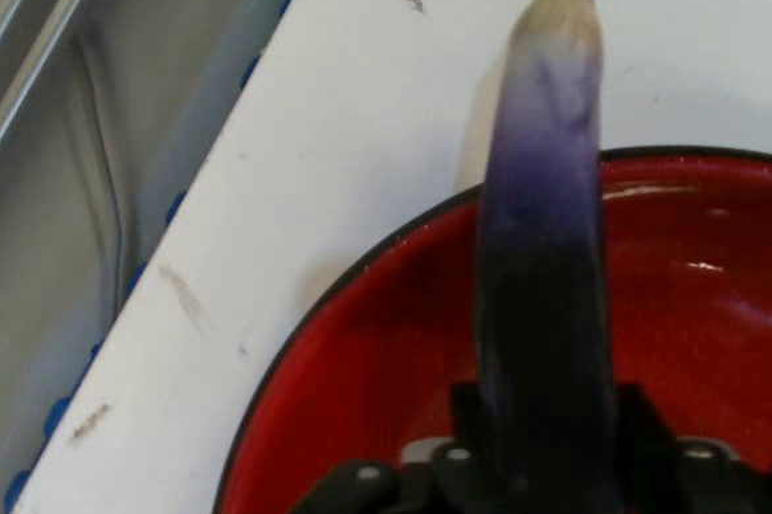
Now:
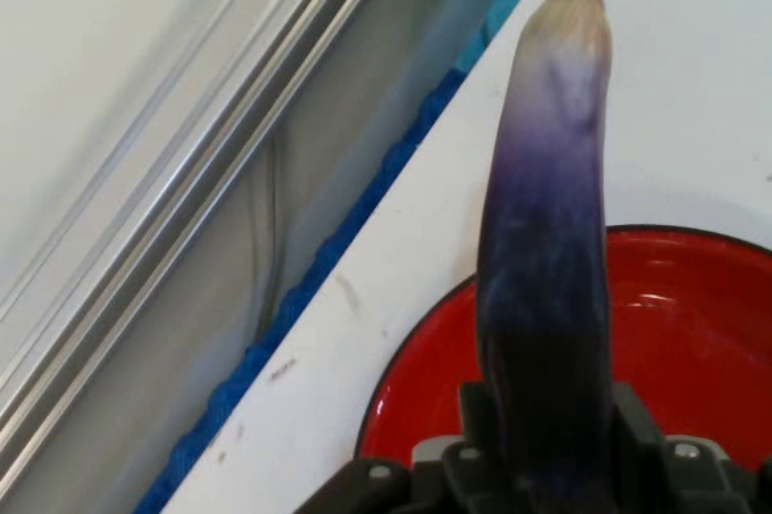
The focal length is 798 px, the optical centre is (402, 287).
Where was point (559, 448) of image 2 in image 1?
moved
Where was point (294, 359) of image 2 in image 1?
[107, 404]
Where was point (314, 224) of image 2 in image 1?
[171, 178]
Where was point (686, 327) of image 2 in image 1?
[706, 301]
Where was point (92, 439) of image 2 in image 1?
out of view
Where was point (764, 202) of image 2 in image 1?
out of view
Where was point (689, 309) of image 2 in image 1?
[709, 272]
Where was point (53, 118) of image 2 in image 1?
out of view
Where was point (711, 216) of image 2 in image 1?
[724, 122]
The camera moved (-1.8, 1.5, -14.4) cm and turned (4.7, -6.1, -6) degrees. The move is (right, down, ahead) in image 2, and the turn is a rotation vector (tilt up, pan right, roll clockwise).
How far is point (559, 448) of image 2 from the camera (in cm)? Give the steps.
Match in image 1: it moved, so can't triangulate
Estimated depth ~ 15.6 cm
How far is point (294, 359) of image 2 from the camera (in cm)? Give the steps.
Match in image 1: (107, 404)
Lens distortion: small
With the camera's turn undone = (107, 404) rotated by (-4.7, 6.1, 6) degrees = (183, 440)
Shift in x = 183 - 294 = -111 px
Pixels from centre = 183 - 402 = -219 px
Depth = (focal length * move right - pixels from centre * move ahead) / shift = (798 * (-1.8) - (-219) * (-14.4)) / (-111) = (-1436.4 - 3153.6) / (-111) = -4590 / (-111) = 41.4 cm
